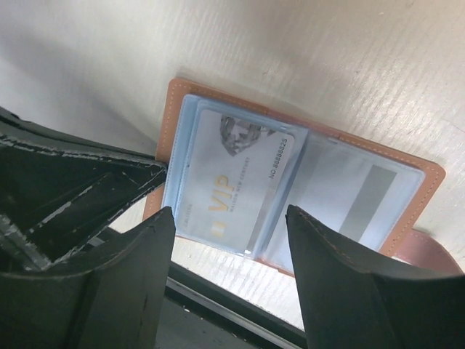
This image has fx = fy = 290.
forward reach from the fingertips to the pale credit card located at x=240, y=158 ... 3.5 centimeters
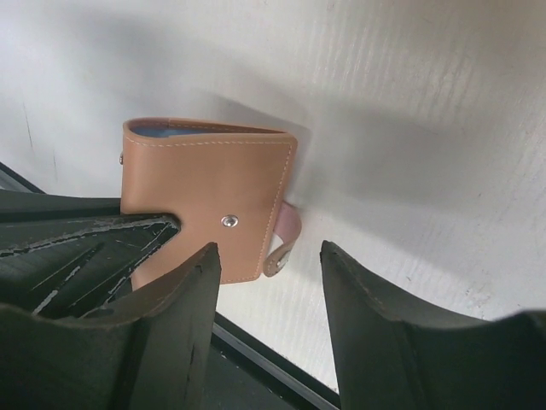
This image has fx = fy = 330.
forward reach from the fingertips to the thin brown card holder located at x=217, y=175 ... 2.6 centimeters
